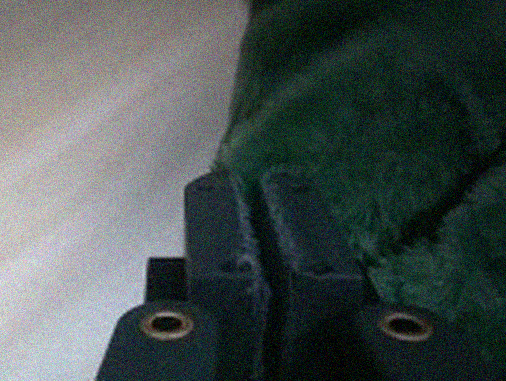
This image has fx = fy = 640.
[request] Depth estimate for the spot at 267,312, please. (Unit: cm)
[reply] 8.8 centimetres
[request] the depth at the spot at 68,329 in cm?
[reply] 18.1 centimetres
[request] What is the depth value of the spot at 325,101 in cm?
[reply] 11.5 centimetres
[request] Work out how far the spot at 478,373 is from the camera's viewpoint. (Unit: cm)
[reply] 6.7 centimetres
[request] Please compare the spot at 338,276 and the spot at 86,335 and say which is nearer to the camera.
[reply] the spot at 338,276
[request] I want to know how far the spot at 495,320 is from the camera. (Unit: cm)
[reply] 12.2 centimetres
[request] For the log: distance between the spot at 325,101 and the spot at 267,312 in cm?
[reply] 4.3 centimetres
